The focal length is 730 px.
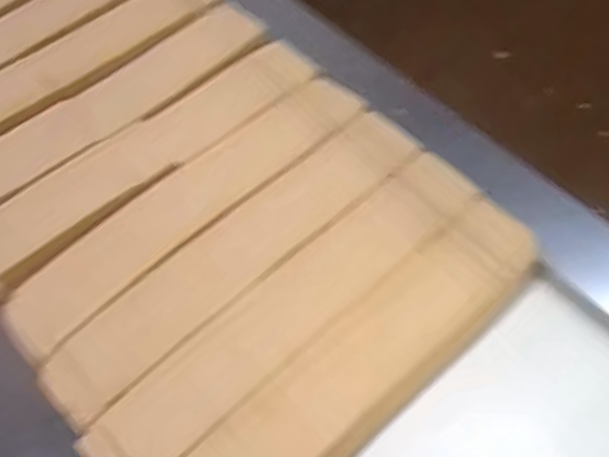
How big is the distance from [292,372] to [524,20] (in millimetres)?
1607

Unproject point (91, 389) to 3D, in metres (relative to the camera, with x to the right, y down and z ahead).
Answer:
(-0.174, 0.132, 0.618)

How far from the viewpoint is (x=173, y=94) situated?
31.01 inches

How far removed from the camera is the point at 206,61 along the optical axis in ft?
2.65

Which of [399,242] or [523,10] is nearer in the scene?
[399,242]

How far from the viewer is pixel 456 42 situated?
6.548 ft

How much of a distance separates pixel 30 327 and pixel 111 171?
0.17 m

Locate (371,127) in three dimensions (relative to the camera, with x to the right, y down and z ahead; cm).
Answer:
(6.7, -10.1, 72.0)

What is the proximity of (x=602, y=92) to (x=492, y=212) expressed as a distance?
145.6 centimetres

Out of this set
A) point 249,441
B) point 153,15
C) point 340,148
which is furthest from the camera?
point 153,15

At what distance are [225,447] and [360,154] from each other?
29.5 cm

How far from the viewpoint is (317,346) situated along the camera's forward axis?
0.60m

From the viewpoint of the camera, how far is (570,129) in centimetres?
194.4

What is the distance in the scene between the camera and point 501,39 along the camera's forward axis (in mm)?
1948

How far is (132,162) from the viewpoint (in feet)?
2.44

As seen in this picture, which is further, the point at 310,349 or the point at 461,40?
the point at 461,40

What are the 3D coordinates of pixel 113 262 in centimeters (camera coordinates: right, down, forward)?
(-17.3, 3.0, 68.1)

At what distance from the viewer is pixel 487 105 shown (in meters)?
1.99

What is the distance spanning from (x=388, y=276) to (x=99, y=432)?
0.871 ft

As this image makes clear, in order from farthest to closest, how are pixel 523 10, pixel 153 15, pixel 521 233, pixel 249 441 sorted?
pixel 523 10
pixel 153 15
pixel 521 233
pixel 249 441

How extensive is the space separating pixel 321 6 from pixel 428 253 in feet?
5.64

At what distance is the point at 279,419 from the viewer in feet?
1.89

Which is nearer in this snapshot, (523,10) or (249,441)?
(249,441)
